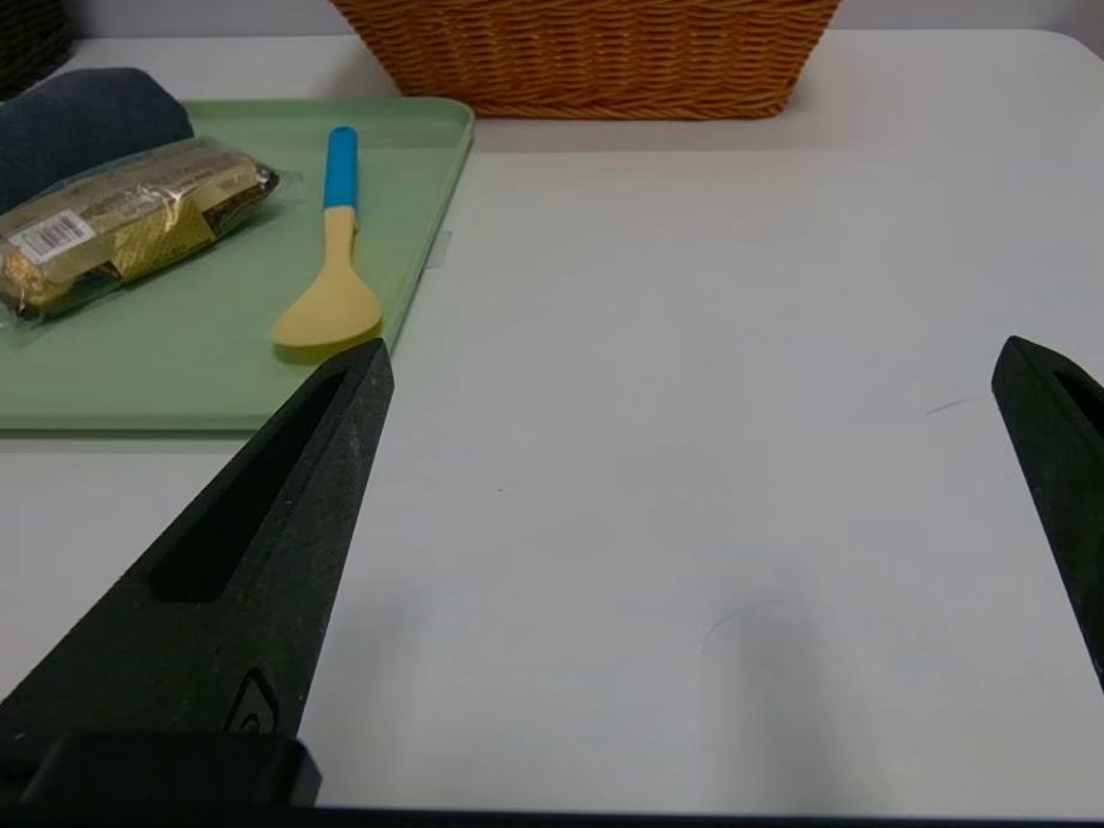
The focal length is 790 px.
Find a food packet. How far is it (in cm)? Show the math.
Position in the image: (145, 208)
Edge pixels: (96, 168), (145, 275)
Size in the image = √((145 − 96)² + (275 − 168)²) = 118 px
Physical size ≈ 4.9 cm
Distance from the camera = focal length × physical size / size in the image = 790 × 4.9 / 118 = 32.8 cm
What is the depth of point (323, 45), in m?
0.567
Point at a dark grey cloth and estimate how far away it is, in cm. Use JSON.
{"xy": [97, 115], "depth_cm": 37.4}
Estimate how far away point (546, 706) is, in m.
0.192
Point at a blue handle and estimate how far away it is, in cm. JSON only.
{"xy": [344, 139], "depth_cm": 38.7}
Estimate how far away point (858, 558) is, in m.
0.223
